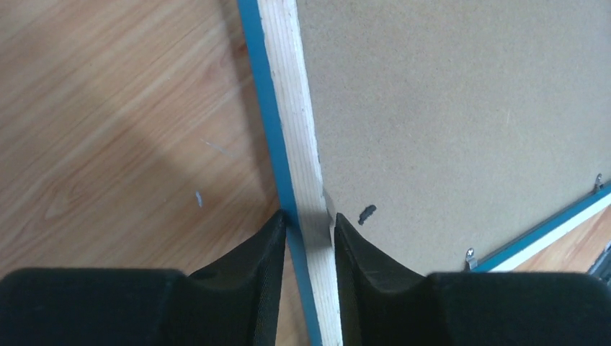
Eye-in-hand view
Please tell me the depth of point x=47, y=118 as seen from the camera. Give it in cm. No need to be exact. Leave out the unit. Answer: 10
Could you estimate how far point x=247, y=207 is from the camera, in cm? No need to be exact. Leave out the unit. Answer: 14
Point x=42, y=321 is how far from the camera, in cm? No need to be exact. Leave out the unit. Answer: 3
Is point x=425, y=69 less than 30 cm from the camera? (Y/N) Answer: Y
Estimate the camera's range to point x=179, y=140. Give it in cm. No need to be exact. Leave out the unit. Answer: 12
Is the gap between the camera and point x=41, y=19 smaller than 20 cm? (Y/N) Answer: Y
What depth would a depth sensor at the camera report for point x=75, y=90, in cm? No need to be exact. Leave out the unit. Answer: 10
